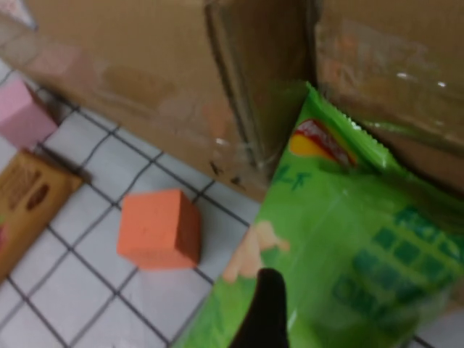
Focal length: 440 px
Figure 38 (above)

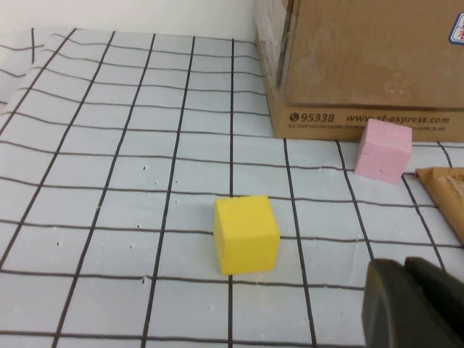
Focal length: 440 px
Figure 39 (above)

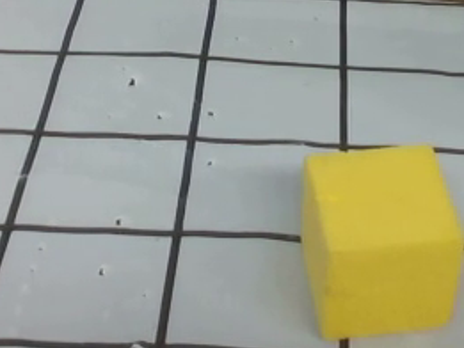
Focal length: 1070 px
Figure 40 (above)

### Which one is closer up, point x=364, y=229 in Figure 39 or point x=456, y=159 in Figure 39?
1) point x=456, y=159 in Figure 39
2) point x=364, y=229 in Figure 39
2

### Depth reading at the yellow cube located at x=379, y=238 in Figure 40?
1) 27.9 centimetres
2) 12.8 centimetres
1

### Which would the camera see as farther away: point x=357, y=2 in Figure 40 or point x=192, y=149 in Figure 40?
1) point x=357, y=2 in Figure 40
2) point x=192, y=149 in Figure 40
1

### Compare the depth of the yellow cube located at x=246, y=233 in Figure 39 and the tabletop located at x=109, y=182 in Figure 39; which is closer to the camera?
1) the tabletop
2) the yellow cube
2

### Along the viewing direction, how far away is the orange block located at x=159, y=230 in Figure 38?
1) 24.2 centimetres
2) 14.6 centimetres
1

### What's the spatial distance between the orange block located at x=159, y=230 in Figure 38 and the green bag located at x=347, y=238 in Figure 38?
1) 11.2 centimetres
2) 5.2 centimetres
1

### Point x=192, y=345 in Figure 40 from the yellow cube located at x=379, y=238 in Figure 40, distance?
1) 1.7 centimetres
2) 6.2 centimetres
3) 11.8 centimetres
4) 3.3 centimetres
2

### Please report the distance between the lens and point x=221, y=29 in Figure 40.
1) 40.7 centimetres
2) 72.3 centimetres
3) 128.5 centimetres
1

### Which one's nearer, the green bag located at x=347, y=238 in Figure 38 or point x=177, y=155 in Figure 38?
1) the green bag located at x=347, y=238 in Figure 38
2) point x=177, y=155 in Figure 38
1

